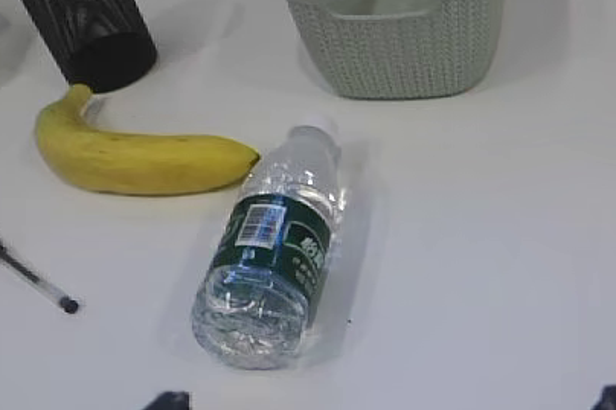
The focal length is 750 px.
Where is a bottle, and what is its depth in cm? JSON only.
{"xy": [258, 296], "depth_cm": 38.7}
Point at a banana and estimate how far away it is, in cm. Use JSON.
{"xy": [122, 163], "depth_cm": 51.2}
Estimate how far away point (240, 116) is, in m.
0.58
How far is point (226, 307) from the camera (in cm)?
38.7
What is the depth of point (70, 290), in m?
0.48
